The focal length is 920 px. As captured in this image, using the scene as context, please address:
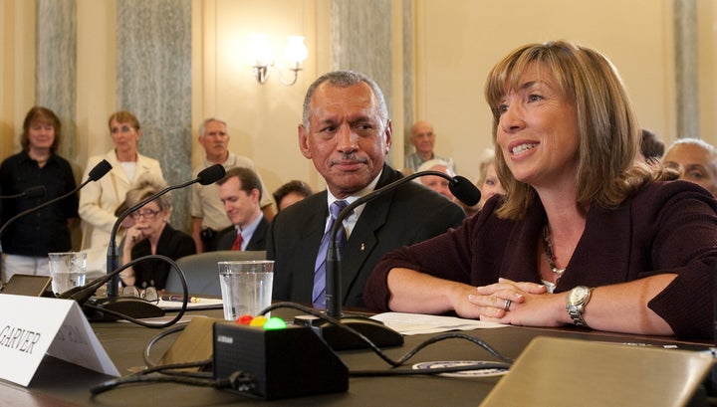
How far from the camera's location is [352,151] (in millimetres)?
2965

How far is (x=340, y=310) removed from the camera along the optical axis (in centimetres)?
142

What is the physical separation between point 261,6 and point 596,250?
607cm

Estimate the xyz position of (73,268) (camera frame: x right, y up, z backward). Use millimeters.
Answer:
(-764, -173, -2451)

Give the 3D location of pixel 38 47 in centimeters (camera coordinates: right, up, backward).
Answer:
(-233, 114, -668)

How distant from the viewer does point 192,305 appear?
7.61 ft

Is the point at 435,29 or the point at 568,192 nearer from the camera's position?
the point at 568,192

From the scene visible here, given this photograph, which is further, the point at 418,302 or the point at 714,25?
the point at 714,25

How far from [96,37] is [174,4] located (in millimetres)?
651

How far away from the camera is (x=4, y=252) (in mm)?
6379

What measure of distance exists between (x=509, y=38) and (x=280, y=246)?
6309 mm

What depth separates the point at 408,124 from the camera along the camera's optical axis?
28.0 ft

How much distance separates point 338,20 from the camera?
25.9 feet

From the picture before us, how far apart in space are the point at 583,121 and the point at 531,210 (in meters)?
0.30

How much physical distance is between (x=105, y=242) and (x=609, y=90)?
4.88 m

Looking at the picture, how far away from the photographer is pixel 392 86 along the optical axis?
8.41 meters

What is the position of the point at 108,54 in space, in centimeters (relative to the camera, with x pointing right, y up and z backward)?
(-188, 112, -686)

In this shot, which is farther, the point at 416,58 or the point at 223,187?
the point at 416,58

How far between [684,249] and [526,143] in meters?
0.49

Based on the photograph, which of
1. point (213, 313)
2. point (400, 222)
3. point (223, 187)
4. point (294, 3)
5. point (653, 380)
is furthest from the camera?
point (294, 3)

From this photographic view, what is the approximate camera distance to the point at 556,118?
2162 mm

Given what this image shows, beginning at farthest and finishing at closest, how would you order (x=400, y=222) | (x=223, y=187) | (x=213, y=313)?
(x=223, y=187) → (x=400, y=222) → (x=213, y=313)

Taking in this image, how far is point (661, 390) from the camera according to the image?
699mm
